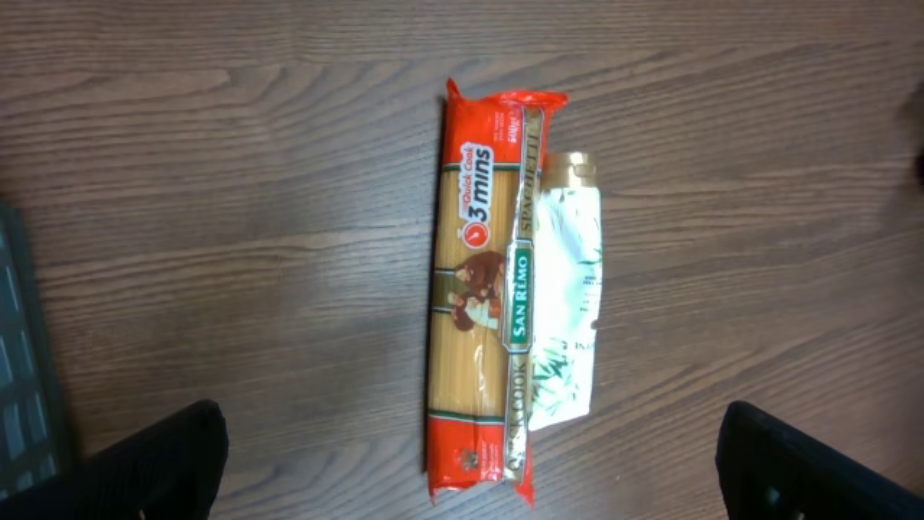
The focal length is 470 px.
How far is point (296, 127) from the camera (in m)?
0.34
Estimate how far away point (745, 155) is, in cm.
43.6
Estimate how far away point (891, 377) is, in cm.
48.0
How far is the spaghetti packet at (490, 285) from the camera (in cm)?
34.1
